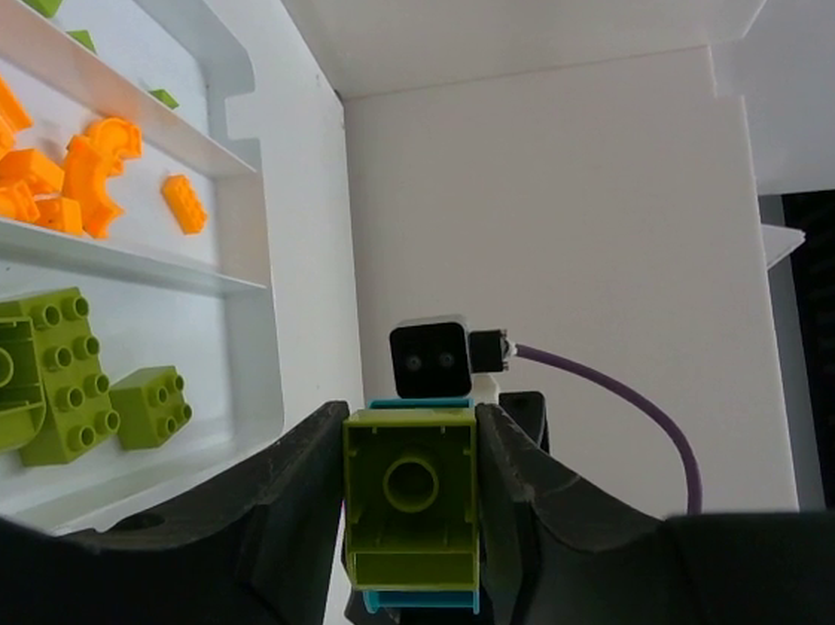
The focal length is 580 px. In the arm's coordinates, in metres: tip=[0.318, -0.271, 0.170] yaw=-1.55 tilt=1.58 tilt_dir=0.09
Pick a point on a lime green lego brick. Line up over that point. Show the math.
Lime green lego brick: at (149, 395)
Where the gripper would land: (419, 414)
Error right in the picture ≈ 0.067 m, ignoring height (the point only appears left of the landing spot because of the viewpoint)
Error up in the picture ≈ 0.080 m
Picture right, in the arm's axes = (cos(yaw), sin(yaw)) = (cos(-1.55), sin(-1.55)) = (0.021, -1.000)
Picture up, in the arm's axes = (-sin(yaw), cos(yaw)) = (1.000, 0.021)
Move = error right × picture right + error up × picture up = 0.067 × (0.021, -1.000) + 0.080 × (1.000, 0.021) = (0.081, -0.065) m
New position = tip + move = (0.318, -0.271) + (0.081, -0.065) = (0.399, -0.336) m
Distance to move = √(0.081² + (-0.065)²) = 0.104 m
Lined up before moving (within 0.02 m)? 0.104 ≥ 0.02, so no
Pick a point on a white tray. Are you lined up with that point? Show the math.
White tray: at (182, 301)
Where the gripper would land: (419, 414)
Error right in the picture ≈ 0.080 m, ignoring height (the point only appears left of the landing spot because of the viewpoint)
Error up in the picture ≈ 0.164 m
Picture right, in the arm's axes = (cos(yaw), sin(yaw)) = (cos(-1.55), sin(-1.55)) = (0.021, -1.000)
Picture up, in the arm's axes = (-sin(yaw), cos(yaw)) = (1.000, 0.021)
Move = error right × picture right + error up × picture up = 0.080 × (0.021, -1.000) + 0.164 × (1.000, 0.021) = (0.166, -0.077) m
New position = tip + move = (0.318, -0.271) + (0.166, -0.077) = (0.484, -0.348) m
Distance to move = √(0.166² + (-0.077)²) = 0.183 m
Lined up (within 0.02 m)? 0.183 ≥ 0.02, so no
